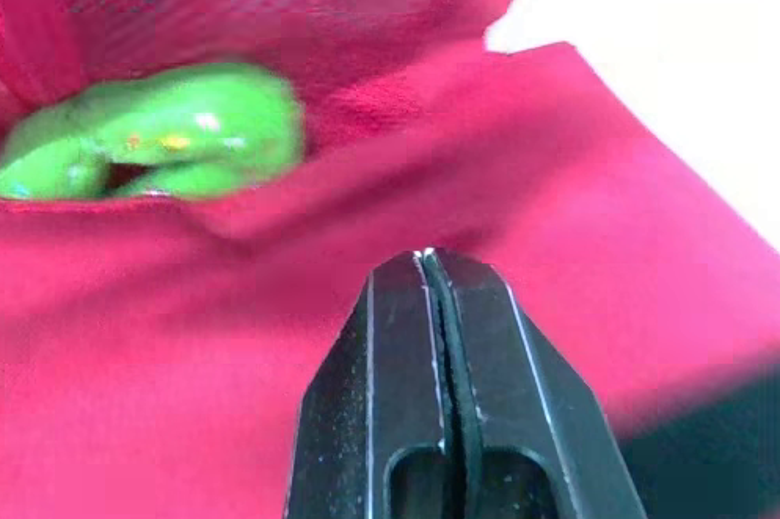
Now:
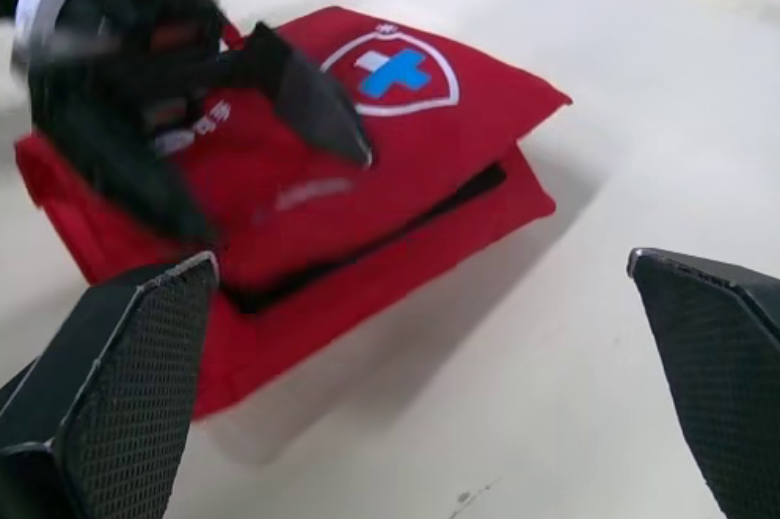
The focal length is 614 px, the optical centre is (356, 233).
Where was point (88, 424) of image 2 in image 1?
on the gripper
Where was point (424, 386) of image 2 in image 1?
out of view
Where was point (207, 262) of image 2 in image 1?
on the gripper
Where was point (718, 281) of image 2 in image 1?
on the gripper
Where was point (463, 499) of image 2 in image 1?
out of view
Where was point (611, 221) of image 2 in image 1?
out of view
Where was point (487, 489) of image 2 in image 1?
out of view
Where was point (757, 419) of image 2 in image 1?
on the gripper
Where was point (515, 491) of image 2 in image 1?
out of view
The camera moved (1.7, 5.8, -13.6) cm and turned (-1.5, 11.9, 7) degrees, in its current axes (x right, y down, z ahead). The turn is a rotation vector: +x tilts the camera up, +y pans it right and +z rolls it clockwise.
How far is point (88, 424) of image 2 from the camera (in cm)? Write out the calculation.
In image 1: it moves with the camera, so can't triangulate
Estimated depth ≈ 6.1 cm
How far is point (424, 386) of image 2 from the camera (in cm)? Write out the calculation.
In image 1: out of view, so can't triangulate
Estimated depth ≈ 22.0 cm
